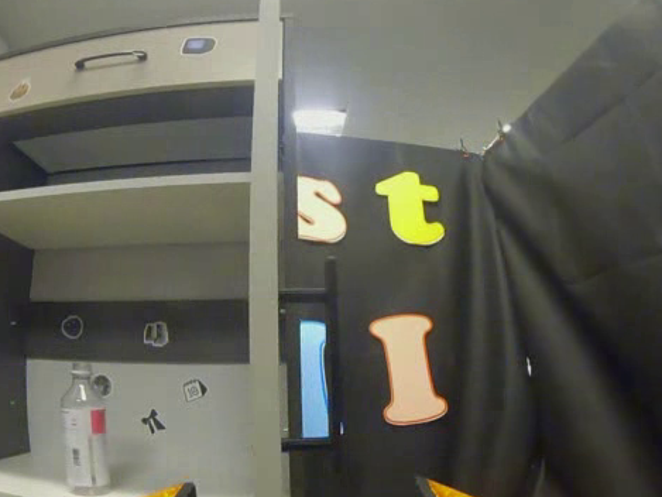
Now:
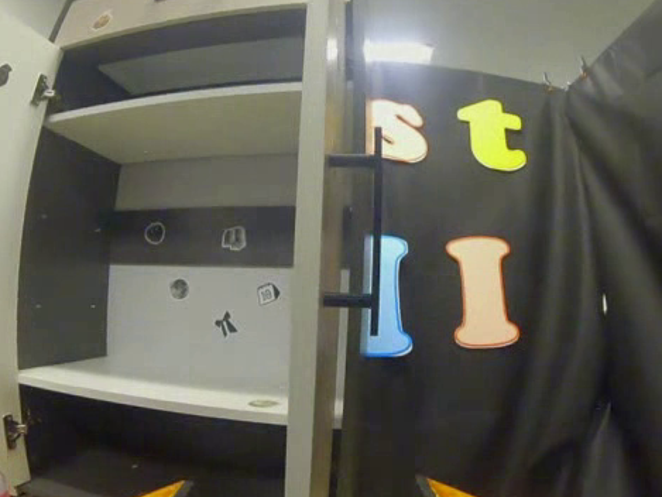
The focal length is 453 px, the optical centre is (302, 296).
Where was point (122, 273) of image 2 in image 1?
[40, 368]
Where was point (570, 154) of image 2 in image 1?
[488, 223]
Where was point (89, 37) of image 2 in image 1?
[6, 108]
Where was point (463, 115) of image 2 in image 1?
[381, 189]
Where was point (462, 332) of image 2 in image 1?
[391, 410]
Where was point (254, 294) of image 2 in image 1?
[181, 391]
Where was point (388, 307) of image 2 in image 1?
[315, 393]
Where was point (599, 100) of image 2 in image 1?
[516, 166]
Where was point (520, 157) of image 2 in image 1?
[438, 229]
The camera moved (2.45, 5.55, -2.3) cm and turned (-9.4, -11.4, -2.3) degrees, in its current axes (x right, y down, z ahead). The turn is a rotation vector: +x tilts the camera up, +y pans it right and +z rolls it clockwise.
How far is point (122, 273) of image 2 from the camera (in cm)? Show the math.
Match in image 1: (40, 368)
Lens distortion: too large to triangulate
Depth ≈ 84.9 cm
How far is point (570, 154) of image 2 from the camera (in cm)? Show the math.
Match in image 1: (488, 223)
Lens distortion: too large to triangulate
Depth ≈ 112.2 cm
